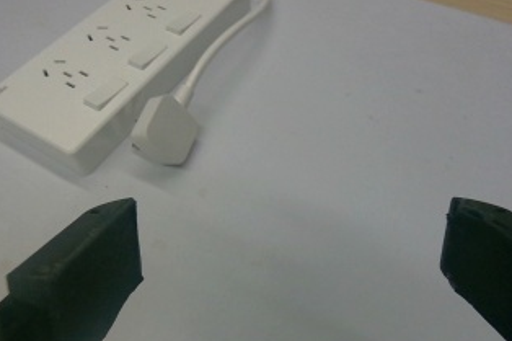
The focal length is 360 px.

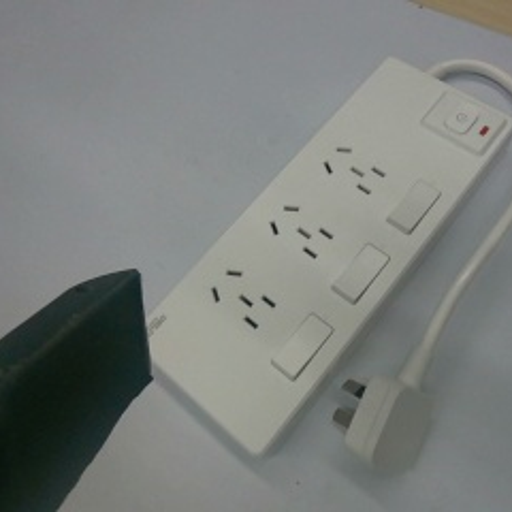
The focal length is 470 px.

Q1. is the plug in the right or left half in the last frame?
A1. right

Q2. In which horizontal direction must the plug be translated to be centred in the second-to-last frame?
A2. right

